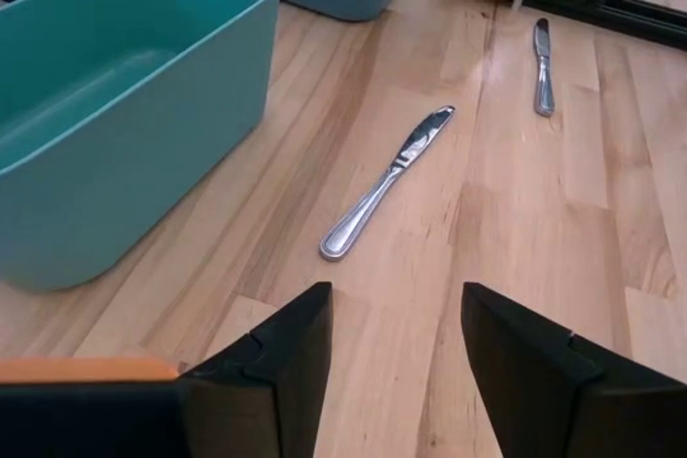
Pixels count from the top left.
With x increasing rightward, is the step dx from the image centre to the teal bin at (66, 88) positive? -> no
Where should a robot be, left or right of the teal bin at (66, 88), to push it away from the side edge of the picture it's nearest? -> left
